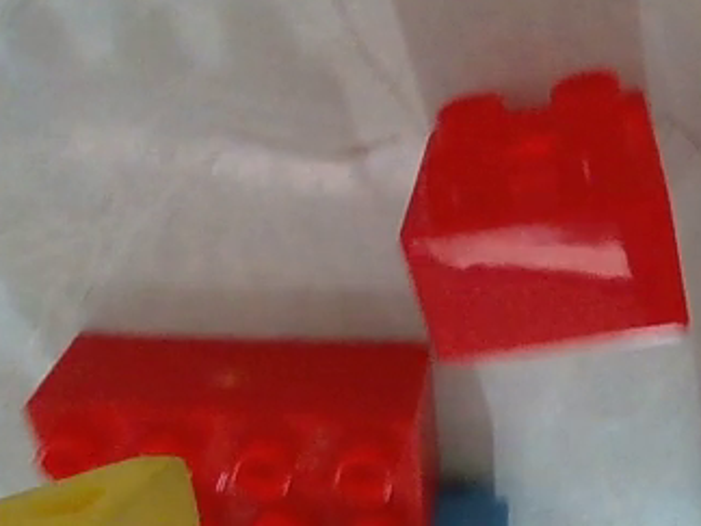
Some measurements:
Would turning the camera left reduce the error in centring the longer red brick located at x=239, y=438?
yes
Suppose someone exchanges the positions of the small red brick located at x=544, y=224 and the longer red brick located at x=239, y=438; where would the small red brick located at x=544, y=224 sit relative to the longer red brick located at x=239, y=438 in the photo, right or left?
left
If the small red brick located at x=544, y=224 were pushed a little toward the right edge of the frame, would it get farther from the centre?
yes
Which of the longer red brick located at x=239, y=438 or the small red brick located at x=544, y=224 survives longer if the picture is cropped downward from its top?
the longer red brick
For a loop over y counting down from height-1 in top-left-origin pixel coordinates, which is reached first, the longer red brick located at x=239, y=438 or the small red brick located at x=544, y=224?
the longer red brick
